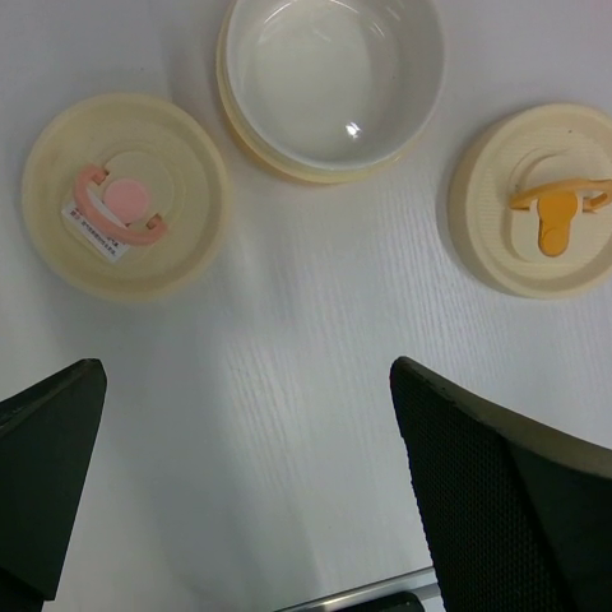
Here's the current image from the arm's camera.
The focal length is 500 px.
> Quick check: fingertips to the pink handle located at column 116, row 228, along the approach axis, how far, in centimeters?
11.1
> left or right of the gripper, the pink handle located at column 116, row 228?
left
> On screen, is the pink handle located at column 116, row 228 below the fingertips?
no
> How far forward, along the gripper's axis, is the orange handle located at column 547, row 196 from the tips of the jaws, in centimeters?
15.5
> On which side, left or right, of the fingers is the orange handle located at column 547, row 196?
right
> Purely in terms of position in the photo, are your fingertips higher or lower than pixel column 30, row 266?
lower
